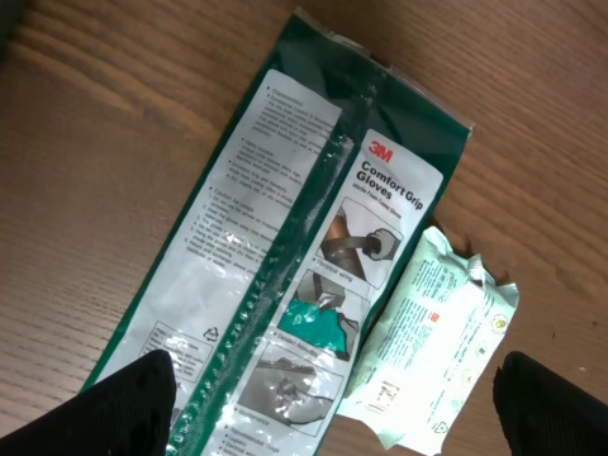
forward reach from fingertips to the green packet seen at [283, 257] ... 13.6 cm.
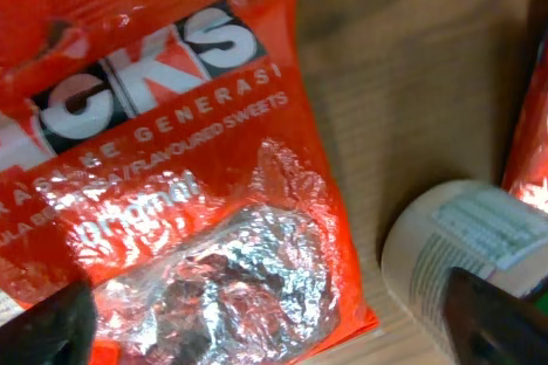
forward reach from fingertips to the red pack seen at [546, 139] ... 7.5 cm.
